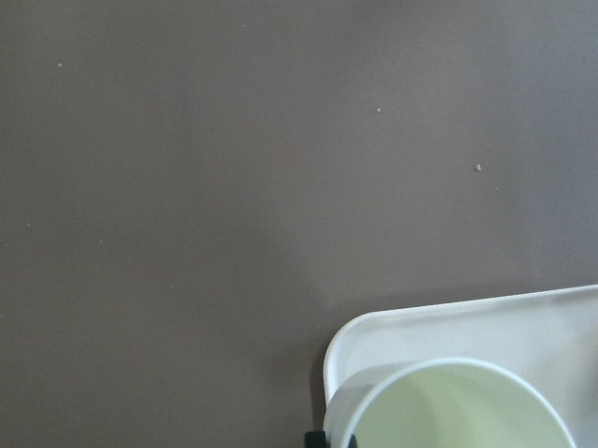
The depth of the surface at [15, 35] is 266 millimetres.
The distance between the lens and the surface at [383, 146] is 292 millimetres.
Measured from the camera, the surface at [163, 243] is 262 millimetres away.
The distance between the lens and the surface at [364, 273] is 278 millimetres.
